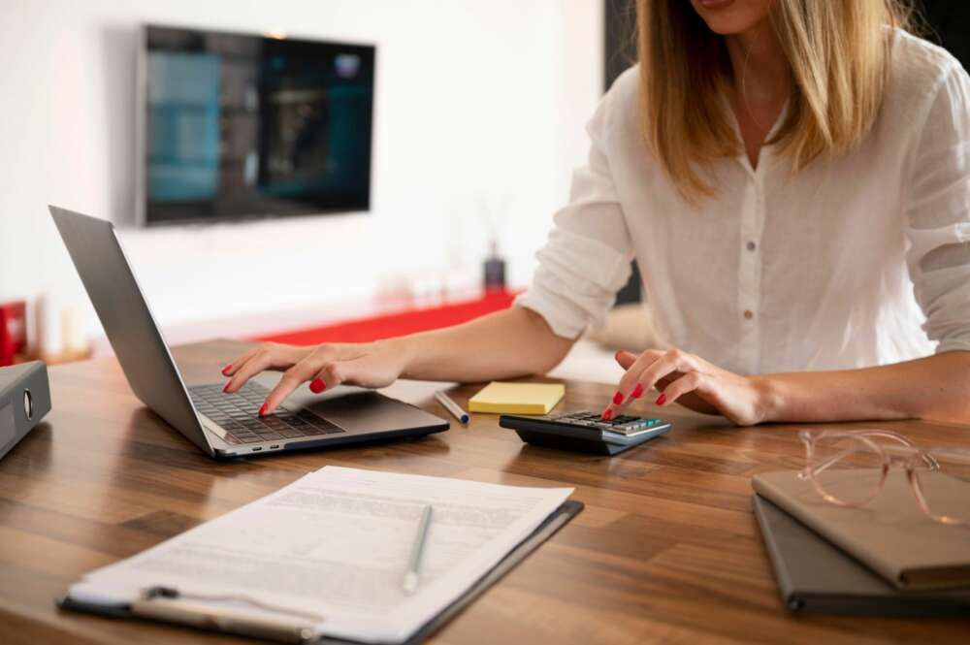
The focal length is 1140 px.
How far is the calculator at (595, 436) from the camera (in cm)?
113.0
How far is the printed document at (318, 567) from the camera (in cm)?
81.0
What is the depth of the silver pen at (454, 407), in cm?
133.5
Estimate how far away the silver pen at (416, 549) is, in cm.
77.7
